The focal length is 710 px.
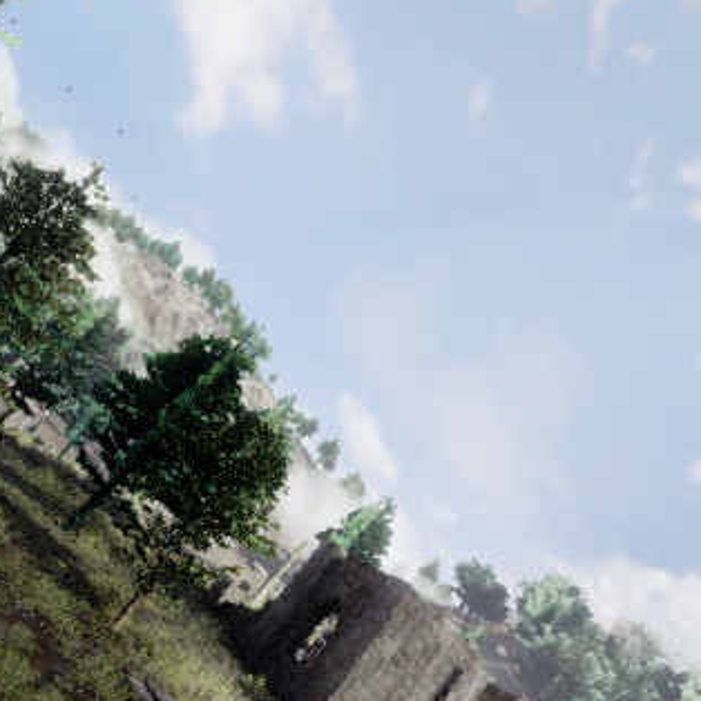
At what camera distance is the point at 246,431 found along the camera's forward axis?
2176 centimetres

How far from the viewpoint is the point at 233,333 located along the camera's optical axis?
31030 mm

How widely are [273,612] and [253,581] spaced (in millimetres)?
28283

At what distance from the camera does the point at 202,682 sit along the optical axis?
19824 mm

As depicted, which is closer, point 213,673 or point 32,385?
point 213,673

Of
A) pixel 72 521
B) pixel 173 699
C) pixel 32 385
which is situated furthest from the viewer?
pixel 32 385

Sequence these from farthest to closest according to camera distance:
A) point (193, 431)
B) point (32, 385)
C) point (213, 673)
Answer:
1. point (32, 385)
2. point (193, 431)
3. point (213, 673)

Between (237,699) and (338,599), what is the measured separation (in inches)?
286

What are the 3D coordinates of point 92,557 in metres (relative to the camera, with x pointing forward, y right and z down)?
(25.48, -9.87, 7.92)

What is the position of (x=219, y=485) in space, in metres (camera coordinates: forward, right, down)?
(21.02, -4.05, 4.19)

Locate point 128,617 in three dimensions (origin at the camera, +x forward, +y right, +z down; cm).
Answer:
(2073, -694, 834)

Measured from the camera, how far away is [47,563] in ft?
67.7

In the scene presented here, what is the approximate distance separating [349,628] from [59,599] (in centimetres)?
1346

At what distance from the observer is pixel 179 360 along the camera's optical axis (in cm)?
3014

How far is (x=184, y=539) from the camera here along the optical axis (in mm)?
20357

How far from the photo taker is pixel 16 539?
20.5 metres

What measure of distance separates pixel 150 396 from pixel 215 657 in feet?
36.0

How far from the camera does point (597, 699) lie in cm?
7844

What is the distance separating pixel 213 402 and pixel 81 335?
64.8 ft

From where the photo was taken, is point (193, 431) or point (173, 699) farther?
point (193, 431)

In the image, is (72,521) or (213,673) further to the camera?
(72,521)

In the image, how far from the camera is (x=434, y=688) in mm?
28072

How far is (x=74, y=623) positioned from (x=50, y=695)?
3.85 metres
